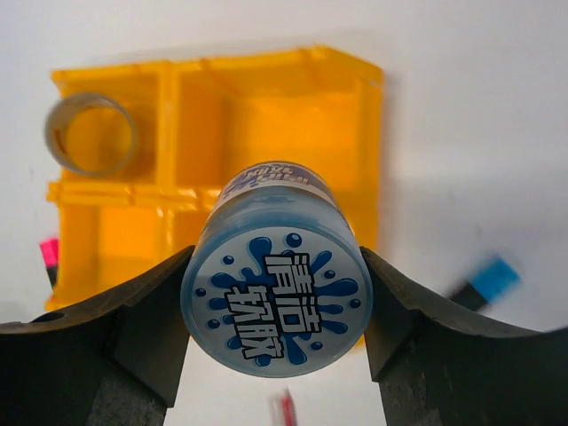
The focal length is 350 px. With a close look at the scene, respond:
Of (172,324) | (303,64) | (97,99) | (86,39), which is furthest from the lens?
(86,39)

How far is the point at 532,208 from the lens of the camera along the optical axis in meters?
0.290

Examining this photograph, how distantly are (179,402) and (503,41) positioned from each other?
48.6cm

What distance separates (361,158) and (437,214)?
0.089 metres

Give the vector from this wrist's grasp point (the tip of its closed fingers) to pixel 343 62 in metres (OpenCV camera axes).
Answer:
(0.046, -0.136, 0.126)

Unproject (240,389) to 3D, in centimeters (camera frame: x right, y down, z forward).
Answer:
(-5.4, 19.0, 36.8)

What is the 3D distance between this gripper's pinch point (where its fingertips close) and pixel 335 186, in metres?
0.200

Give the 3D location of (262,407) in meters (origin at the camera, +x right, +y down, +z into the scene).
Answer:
(-0.031, 0.206, 0.361)

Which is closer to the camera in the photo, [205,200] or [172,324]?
[172,324]

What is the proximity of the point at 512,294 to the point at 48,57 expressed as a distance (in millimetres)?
596

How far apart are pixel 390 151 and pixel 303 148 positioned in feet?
0.275

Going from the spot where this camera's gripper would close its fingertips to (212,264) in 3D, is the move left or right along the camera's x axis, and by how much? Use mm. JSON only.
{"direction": "left", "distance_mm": 18}

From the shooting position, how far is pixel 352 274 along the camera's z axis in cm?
10.9

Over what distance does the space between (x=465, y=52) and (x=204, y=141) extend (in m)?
0.253

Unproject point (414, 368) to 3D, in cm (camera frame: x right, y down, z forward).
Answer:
(2.6, 3.4, 7.4)

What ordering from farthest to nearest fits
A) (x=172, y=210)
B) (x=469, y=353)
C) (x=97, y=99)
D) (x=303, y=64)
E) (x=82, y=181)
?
1. (x=97, y=99)
2. (x=82, y=181)
3. (x=172, y=210)
4. (x=303, y=64)
5. (x=469, y=353)

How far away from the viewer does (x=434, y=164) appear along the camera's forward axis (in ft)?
1.028

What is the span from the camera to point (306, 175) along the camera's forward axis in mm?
140

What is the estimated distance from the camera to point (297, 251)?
0.344 feet

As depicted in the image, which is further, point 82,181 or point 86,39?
point 86,39

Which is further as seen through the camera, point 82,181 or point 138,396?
point 82,181

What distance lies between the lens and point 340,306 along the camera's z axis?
0.373ft

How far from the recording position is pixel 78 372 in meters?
0.063

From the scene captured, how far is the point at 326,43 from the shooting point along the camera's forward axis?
34.3 centimetres

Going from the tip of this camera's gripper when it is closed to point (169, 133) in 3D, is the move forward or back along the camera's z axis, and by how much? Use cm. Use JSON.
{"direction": "forward", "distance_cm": 15.6}

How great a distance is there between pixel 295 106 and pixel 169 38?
17.7 centimetres

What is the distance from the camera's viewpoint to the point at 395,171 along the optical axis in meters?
0.323
